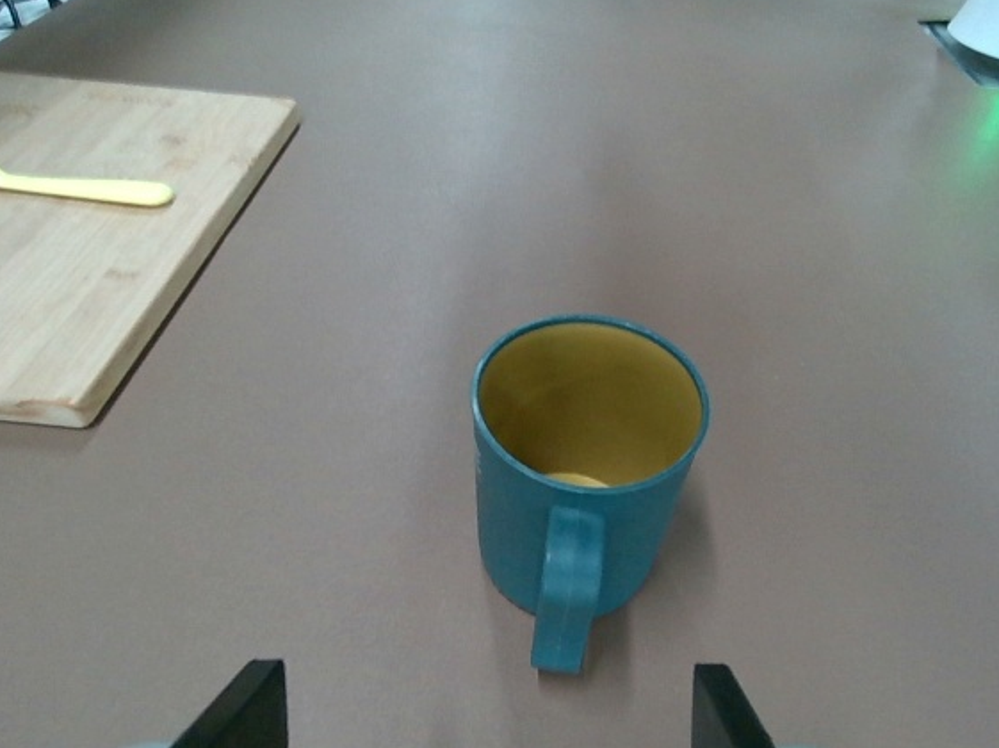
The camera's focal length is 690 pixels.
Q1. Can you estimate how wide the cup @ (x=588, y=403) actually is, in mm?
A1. about 70mm

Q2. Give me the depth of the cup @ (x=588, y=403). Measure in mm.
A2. about 284mm

